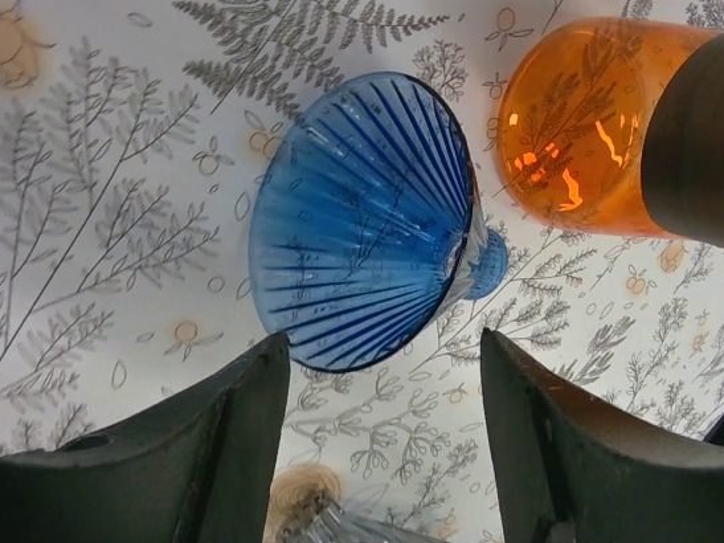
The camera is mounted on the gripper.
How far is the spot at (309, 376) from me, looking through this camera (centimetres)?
I'd say 22.8 centimetres.
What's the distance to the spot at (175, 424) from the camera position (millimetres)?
I'd estimate 84 millimetres.
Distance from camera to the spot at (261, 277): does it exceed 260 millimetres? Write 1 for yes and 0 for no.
0
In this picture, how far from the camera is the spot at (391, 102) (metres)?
Estimated at 0.186 metres.
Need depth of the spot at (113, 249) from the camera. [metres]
Looks like 0.187 metres.
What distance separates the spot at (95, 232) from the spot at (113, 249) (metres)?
That's roughly 0.008 metres.
